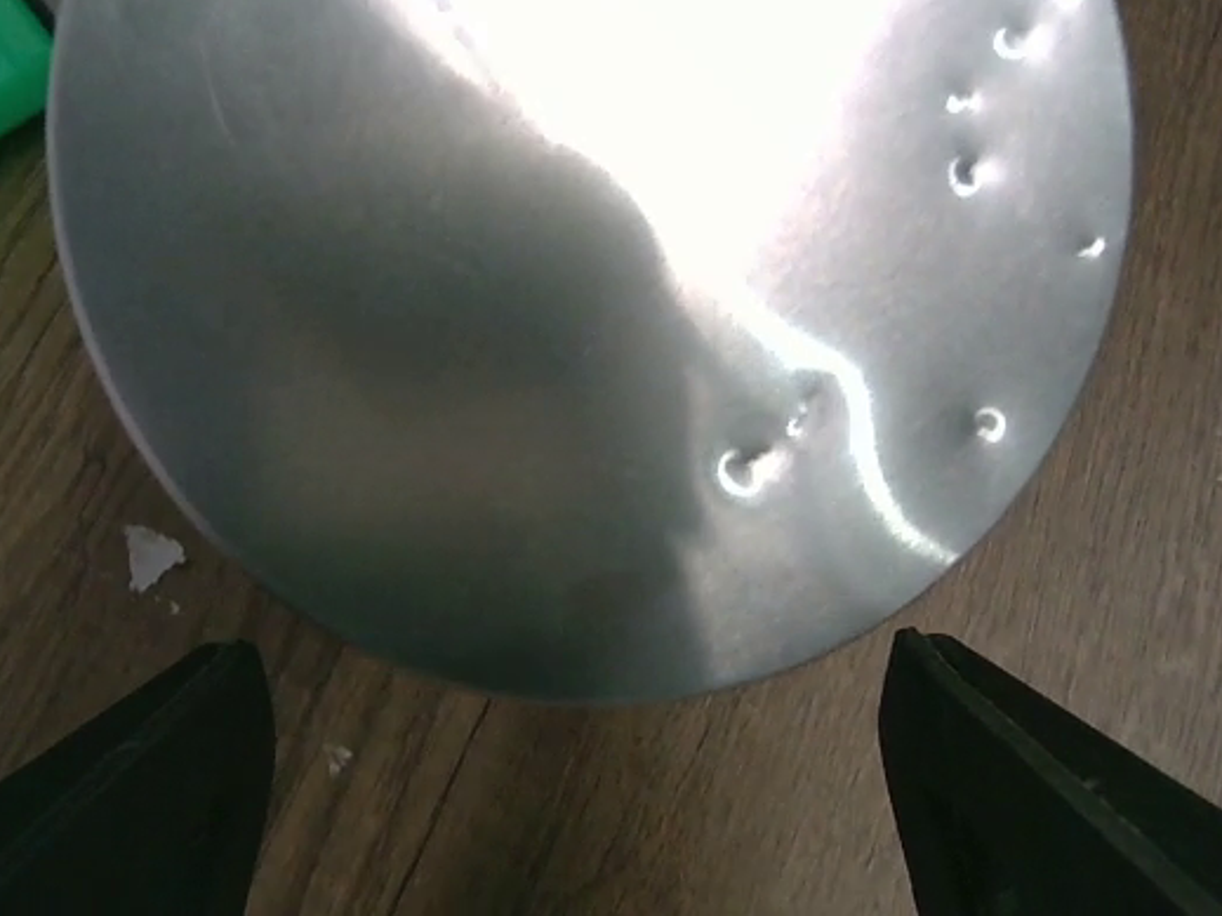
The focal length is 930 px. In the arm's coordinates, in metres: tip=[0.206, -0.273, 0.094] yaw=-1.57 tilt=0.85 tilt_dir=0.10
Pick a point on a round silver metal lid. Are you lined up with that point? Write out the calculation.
Round silver metal lid: pixel (592, 187)
Spot straight below the gripper: (578, 695)
Error right in the image ≈ 0.006 m
Error up in the image ≈ 0.033 m
Image right, in the arm's axes = (cos(yaw), sin(yaw)) = (cos(-1.57), sin(-1.57)) = (0.001, -1.000)
Image up, in the arm's axes = (-sin(yaw), cos(yaw)) = (1.000, 0.001)
Move = error right * image right + error up * image up = 0.006 * (0.001, -1.000) + 0.033 * (1.000, 0.001) = (0.033, -0.006) m
Target = tip + move = (0.206, -0.273) + (0.033, -0.006) = (0.239, -0.279) m
Distance to move = sqrt(0.033^2 + (-0.006)^2) = 0.034 m
Lined up (within 0.02 m)? 0.034 >= 0.02, so no
